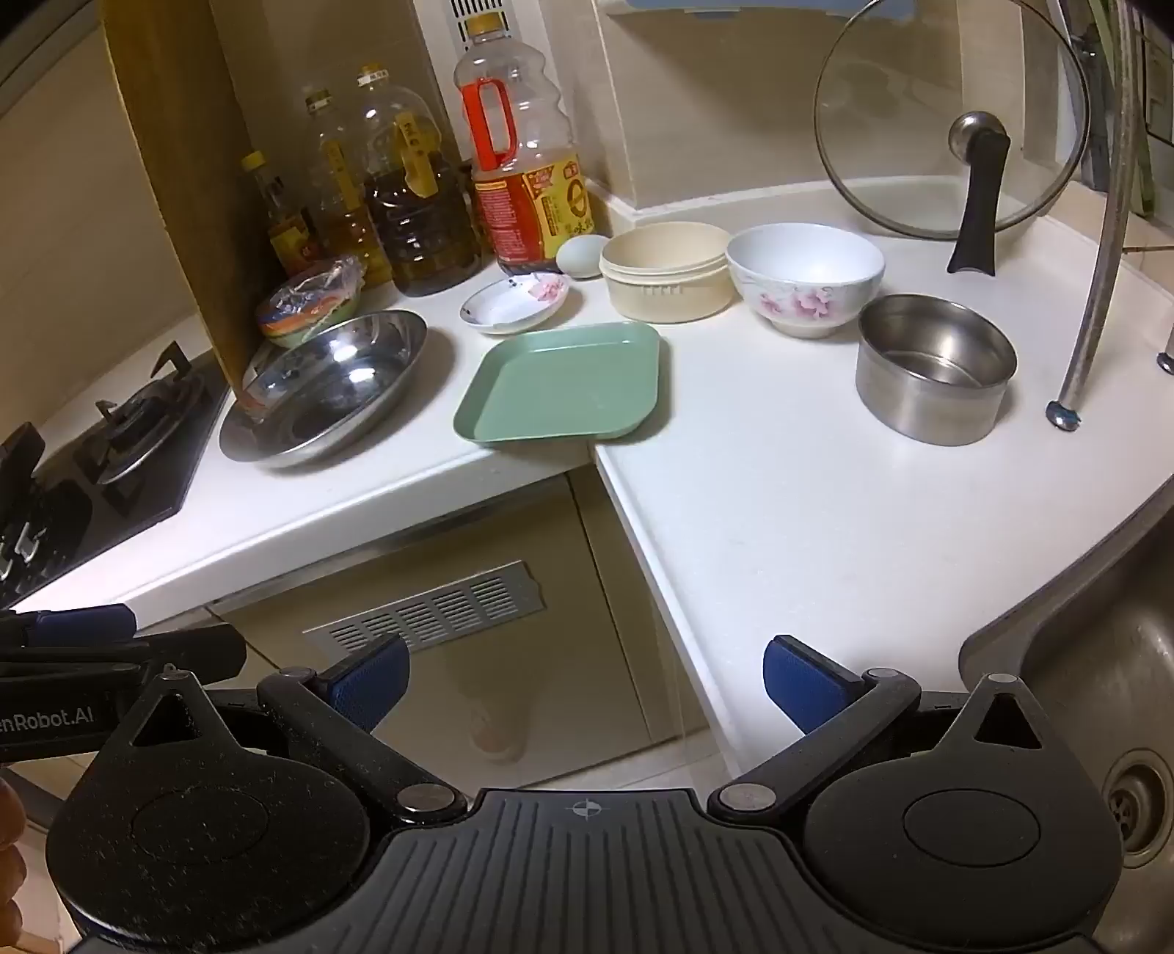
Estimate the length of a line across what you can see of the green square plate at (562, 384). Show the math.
Physical span ≈ 14.1 cm
Edges: (467, 389), (660, 378)
Apparent span = √((660 − 467)² + (389 − 378)²) = 193 px
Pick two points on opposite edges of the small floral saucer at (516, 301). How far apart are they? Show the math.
Physical span ≈ 10.3 cm
Edges: (462, 320), (569, 289)
Apparent span = √((569 − 462)² + (320 − 289)²) = 111 px
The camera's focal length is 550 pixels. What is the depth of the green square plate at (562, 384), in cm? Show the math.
Distance = focal length × physical span / apparent span = 550 × 14.1 / 193 = 40.2 cm
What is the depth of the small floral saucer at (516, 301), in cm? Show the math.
Distance = focal length × physical span / apparent span = 550 × 10.3 / 111 = 51.0 cm
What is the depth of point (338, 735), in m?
0.07
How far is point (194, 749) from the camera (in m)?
0.06
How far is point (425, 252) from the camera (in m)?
0.56
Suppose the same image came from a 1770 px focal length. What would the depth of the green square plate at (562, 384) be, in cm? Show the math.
Distance = focal length × physical span / apparent span = 1770 × 14.1 / 193 = 129.3 cm
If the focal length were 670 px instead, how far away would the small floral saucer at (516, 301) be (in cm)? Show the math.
Distance = focal length × physical span / apparent span = 670 × 10.3 / 111 = 62.2 cm
